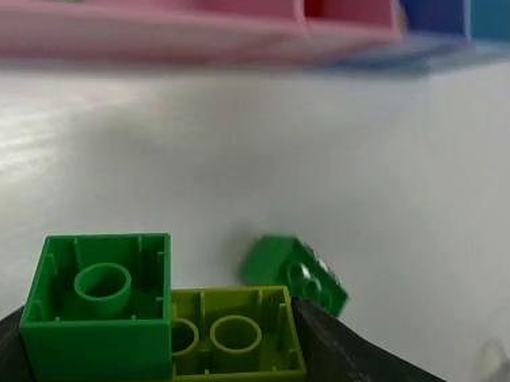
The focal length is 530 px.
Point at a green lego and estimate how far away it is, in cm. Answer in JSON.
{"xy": [95, 323], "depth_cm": 11.5}
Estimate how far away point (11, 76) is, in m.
0.241
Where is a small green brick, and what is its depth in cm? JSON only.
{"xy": [280, 260], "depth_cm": 30.5}
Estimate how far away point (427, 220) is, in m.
0.440
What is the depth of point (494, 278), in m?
0.509
